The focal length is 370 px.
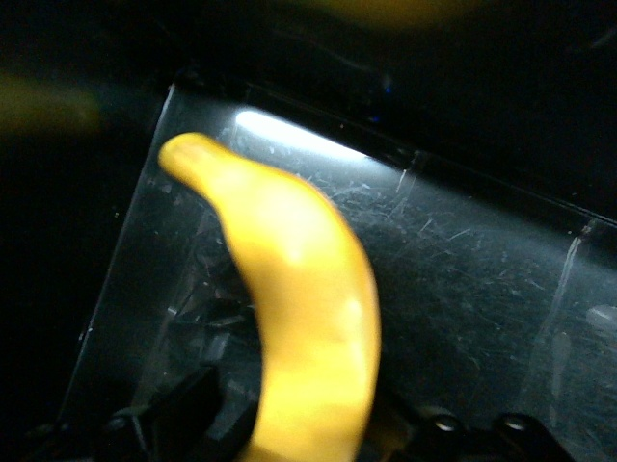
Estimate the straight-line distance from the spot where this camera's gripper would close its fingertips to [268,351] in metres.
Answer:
0.064

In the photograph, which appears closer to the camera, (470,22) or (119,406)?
(470,22)

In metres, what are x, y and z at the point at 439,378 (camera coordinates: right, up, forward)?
(0.047, -0.053, 0.137)

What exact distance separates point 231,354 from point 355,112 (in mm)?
98

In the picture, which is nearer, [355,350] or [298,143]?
[355,350]

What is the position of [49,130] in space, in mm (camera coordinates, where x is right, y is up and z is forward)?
(-71, 28, 100)

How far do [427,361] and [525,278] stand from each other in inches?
1.81

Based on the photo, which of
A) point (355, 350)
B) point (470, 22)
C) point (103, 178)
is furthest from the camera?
point (103, 178)

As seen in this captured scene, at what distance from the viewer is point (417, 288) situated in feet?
0.443

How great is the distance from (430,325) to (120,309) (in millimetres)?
117

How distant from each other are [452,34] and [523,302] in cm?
10.2

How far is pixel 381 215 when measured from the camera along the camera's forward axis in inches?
5.25

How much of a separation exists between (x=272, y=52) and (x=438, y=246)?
84mm

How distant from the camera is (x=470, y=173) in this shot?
0.130 meters

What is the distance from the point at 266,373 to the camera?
10.8 centimetres

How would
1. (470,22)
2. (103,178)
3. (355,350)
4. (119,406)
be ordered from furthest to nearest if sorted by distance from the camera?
(119,406) → (103,178) → (355,350) → (470,22)

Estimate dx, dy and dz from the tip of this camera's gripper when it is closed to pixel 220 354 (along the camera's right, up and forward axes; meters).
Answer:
(-0.024, 0.017, -0.023)

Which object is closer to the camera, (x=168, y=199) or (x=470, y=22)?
(x=470, y=22)

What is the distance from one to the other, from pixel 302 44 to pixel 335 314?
0.070m

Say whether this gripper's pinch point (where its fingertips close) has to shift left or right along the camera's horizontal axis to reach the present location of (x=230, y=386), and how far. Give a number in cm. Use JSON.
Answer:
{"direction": "left", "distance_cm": 2.1}

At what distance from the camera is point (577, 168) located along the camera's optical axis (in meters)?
0.103

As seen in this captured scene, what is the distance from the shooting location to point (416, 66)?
0.276 ft

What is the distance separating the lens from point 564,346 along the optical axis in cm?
13.3

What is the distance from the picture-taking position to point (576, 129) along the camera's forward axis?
0.084 meters

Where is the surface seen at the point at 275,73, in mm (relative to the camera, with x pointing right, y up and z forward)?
(-12, 51, 118)

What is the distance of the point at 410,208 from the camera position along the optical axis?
13.3cm
